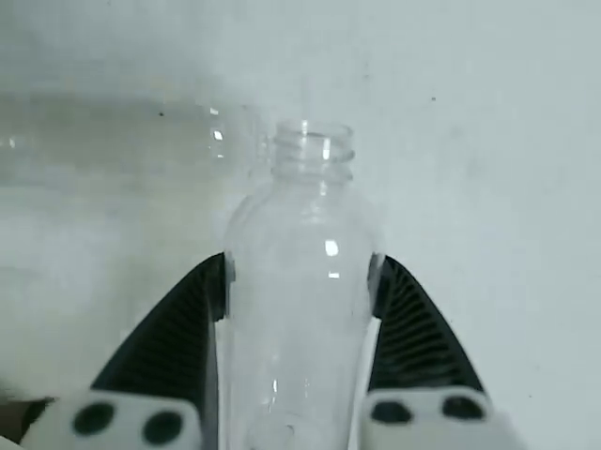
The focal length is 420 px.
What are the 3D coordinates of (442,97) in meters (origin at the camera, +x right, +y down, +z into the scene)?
(0.061, -0.059, 0.195)

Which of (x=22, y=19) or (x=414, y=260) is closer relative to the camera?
(x=22, y=19)

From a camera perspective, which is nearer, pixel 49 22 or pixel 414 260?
pixel 49 22

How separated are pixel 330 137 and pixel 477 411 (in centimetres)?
13.7

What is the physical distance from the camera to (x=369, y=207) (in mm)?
202

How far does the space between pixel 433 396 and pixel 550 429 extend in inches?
9.79

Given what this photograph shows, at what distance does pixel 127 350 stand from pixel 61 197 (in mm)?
115

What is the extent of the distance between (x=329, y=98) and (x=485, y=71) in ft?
0.24

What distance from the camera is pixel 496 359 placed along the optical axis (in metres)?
0.24

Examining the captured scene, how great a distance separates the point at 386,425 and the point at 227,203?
136 mm

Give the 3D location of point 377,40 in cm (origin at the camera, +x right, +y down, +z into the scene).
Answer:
(2.9, -7.9, 18.2)

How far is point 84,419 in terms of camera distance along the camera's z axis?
0.07 m

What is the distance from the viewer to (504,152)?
0.21 metres

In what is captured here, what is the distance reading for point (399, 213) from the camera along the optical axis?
0.21 metres

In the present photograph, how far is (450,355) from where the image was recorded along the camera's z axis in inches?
3.60

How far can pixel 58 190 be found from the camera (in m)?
0.18

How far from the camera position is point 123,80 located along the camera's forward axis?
6.67 inches

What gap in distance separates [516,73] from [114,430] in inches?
8.21

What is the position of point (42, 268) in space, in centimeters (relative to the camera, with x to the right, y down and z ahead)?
(-11.6, 1.9, 18.4)

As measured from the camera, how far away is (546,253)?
22.8cm
